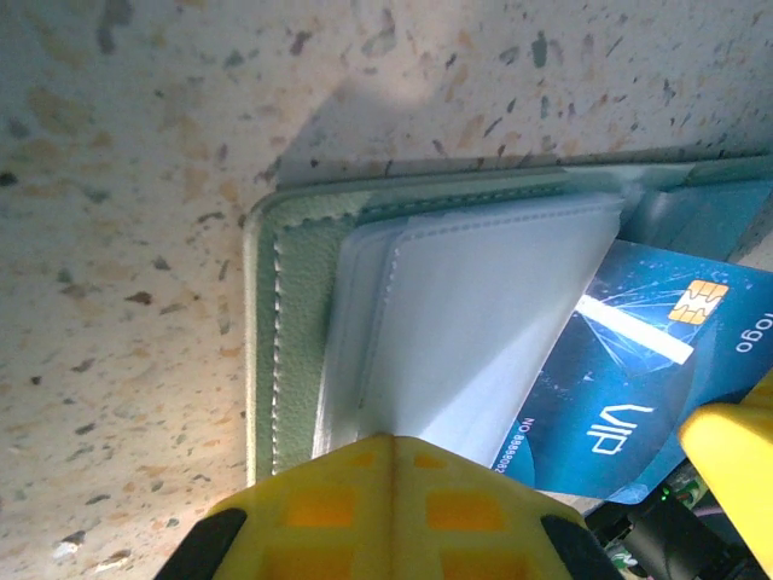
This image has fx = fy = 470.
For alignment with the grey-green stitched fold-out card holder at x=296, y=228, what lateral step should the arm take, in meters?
Left 0.013 m
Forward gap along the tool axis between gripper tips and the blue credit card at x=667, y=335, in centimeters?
Roughly 2.5 cm
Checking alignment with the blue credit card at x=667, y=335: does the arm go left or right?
Right
